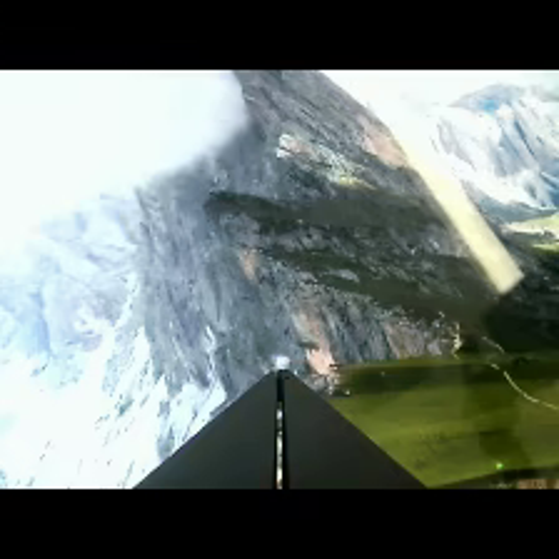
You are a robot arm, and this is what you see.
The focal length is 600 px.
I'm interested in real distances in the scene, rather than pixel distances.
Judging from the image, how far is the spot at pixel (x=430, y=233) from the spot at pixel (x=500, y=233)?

80 mm

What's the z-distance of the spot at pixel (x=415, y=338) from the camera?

547 mm

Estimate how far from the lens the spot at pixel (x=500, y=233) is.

622 mm

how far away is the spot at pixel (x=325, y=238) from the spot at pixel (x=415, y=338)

126 mm

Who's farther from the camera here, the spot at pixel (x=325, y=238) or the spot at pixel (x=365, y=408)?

the spot at pixel (x=325, y=238)

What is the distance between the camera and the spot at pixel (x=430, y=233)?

603 mm

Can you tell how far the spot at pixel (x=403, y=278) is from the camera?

573 mm

